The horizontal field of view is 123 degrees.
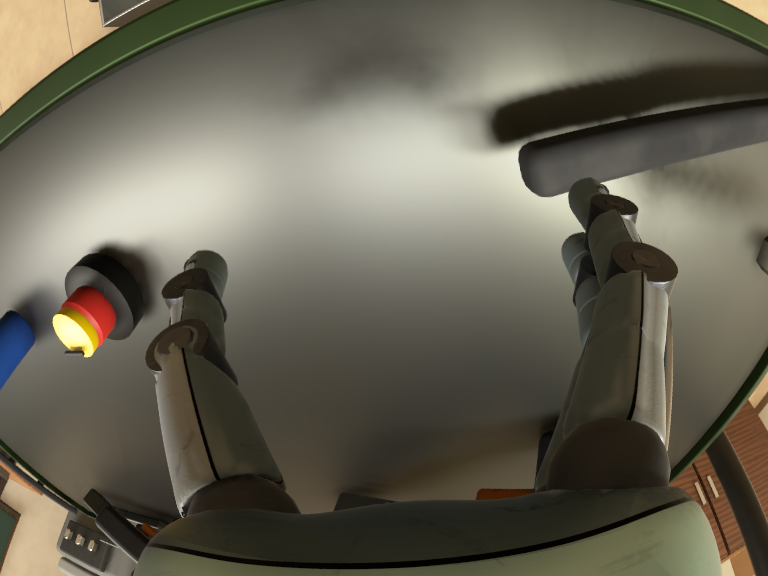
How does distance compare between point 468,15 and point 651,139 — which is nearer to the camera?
point 651,139

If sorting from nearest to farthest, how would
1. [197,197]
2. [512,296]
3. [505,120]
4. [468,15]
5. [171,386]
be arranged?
[171,386] → [468,15] → [505,120] → [197,197] → [512,296]

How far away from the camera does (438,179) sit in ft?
0.884

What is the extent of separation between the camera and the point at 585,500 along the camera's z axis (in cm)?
3.1

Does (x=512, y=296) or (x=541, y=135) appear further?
(x=512, y=296)

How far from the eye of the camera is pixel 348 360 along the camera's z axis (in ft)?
1.267

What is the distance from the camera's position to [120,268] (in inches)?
12.01

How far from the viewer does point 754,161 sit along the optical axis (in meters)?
0.229

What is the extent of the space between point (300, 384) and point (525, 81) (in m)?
0.390

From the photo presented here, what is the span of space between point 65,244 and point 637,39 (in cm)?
60.2

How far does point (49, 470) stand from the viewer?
852mm

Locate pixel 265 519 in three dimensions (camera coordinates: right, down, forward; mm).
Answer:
(-15, 30, 38)

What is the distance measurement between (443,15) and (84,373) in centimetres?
66.8

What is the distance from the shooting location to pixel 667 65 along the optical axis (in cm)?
19.5

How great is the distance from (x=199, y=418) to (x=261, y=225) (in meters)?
0.254

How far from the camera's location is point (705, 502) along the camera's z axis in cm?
152.4

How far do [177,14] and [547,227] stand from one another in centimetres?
34.0

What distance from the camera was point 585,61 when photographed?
206 millimetres

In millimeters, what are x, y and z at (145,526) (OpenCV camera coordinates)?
(-776, 776, 792)

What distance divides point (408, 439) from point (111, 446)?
667 millimetres

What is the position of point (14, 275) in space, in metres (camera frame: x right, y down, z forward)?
(-0.533, -0.018, 0.316)

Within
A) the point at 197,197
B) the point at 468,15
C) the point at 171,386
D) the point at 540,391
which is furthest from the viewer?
the point at 540,391

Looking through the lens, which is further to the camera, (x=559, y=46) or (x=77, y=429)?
(x=77, y=429)
